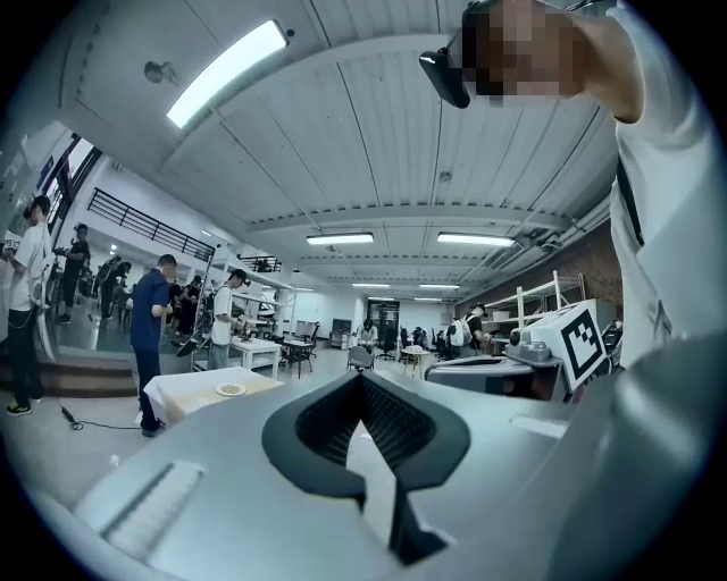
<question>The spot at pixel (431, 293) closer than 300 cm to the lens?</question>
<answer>no</answer>
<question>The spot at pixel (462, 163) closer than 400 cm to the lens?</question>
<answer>yes</answer>
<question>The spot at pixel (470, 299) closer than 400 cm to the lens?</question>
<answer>no</answer>
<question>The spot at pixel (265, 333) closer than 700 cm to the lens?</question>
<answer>yes</answer>
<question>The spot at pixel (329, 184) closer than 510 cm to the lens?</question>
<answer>yes</answer>
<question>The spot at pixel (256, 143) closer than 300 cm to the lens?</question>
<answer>yes</answer>
